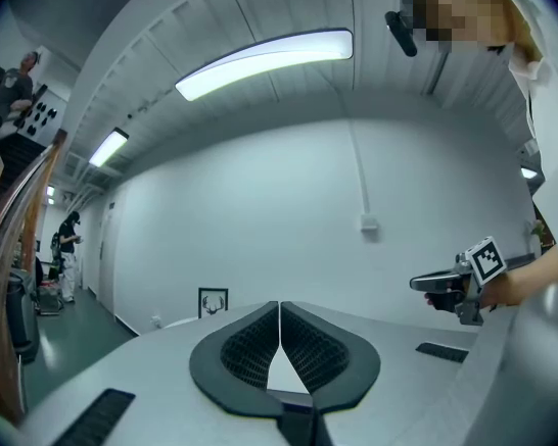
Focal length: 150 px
Of the point at column 288, row 312 and the point at column 171, row 252, the one in front from the camera's view is the point at column 288, row 312.
From the lens, the point at column 250, row 106 is about 137.0 cm away.
From where the picture was taken, the point at column 320, row 195 is about 96.6 cm away.
The distance between the lens and the point at column 182, row 163 is 145.9 cm.
The point at column 409, row 210 is at a depth of 78.7 cm.
Relative to the camera, the point at column 325, row 269 sits at a depth of 85.5 cm.
